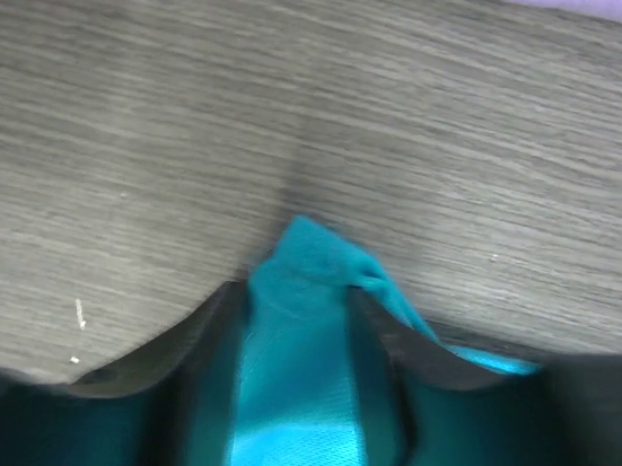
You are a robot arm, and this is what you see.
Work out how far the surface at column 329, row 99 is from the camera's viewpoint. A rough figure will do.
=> About 142 millimeters from the camera.
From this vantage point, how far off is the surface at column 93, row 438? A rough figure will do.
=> Close to 46 millimeters.
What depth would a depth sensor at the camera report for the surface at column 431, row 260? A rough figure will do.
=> I'd say 151 millimeters.
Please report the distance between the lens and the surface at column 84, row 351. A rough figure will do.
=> I'd estimate 155 millimeters.
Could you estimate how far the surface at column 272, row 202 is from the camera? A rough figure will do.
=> That's 147 millimeters.
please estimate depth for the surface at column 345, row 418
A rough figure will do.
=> 138 millimeters.
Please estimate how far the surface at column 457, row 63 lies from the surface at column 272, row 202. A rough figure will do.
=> About 73 millimeters apart.
